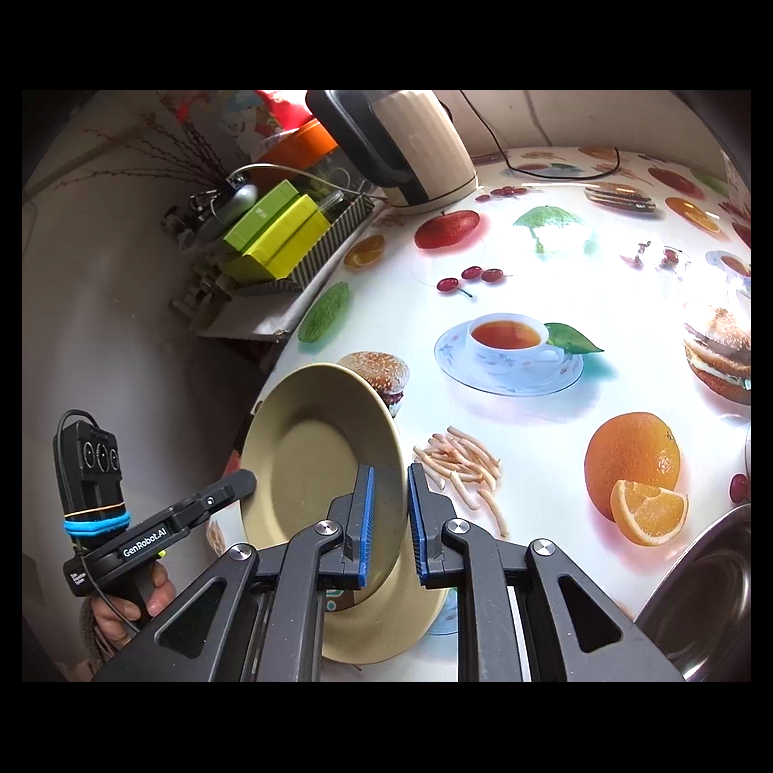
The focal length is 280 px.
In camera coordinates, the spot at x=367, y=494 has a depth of 0.102m.
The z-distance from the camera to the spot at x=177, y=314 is 0.751m.
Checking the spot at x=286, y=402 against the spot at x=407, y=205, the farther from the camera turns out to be the spot at x=407, y=205.
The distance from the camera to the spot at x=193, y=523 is 0.133m.
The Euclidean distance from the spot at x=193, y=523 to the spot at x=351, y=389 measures 0.133m.
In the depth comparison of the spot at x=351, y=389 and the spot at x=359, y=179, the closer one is the spot at x=351, y=389.
